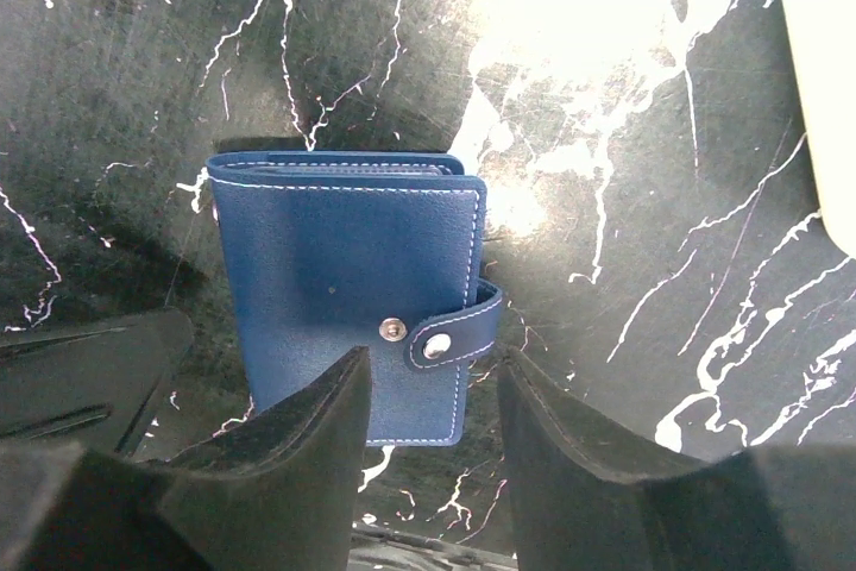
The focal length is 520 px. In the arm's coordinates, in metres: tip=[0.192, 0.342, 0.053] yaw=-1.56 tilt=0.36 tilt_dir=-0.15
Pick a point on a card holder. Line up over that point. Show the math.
Card holder: pixel (352, 226)
Going straight down, the gripper lands at: (411, 338)
Offset right in the picture ≈ -0.016 m
Offset up in the picture ≈ 0.034 m
Picture right, in the arm's axes = (cos(yaw), sin(yaw)) = (cos(-1.56), sin(-1.56)) = (0.011, -1.000)
Picture up, in the arm's axes = (-sin(yaw), cos(yaw)) = (1.000, 0.011)
Move = offset right × picture right + offset up × picture up = -0.016 × (0.011, -1.000) + 0.034 × (1.000, 0.011) = (0.034, 0.016) m
Target = tip + move = (0.192, 0.342) + (0.034, 0.016) = (0.226, 0.358) m
Distance to move = √(0.034² + 0.016²) = 0.038 m
Already lined up (within 0.02 m)? 0.038 ≥ 0.02, so no
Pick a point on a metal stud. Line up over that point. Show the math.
Metal stud: pixel (440, 342)
Going straight down, the gripper lands at: (411, 338)
Offset right in the picture ≈ 0.008 m
Offset up in the picture ≈ -0.002 m
Picture right, in the arm's axes = (cos(yaw), sin(yaw)) = (cos(-1.56), sin(-1.56)) = (0.011, -1.000)
Picture up, in the arm's axes = (-sin(yaw), cos(yaw)) = (1.000, 0.011)
Move = offset right × picture right + offset up × picture up = 0.008 × (0.011, -1.000) + (-0.002) × (1.000, 0.011) = (-0.002, -0.008) m
Target = tip + move = (0.192, 0.342) + (-0.002, -0.008) = (0.190, 0.334) m
Distance to move = √((-0.002)² + (-0.008)²) = 0.008 m
Already lined up (within 0.02 m)? 0.008 < 0.02, so yes
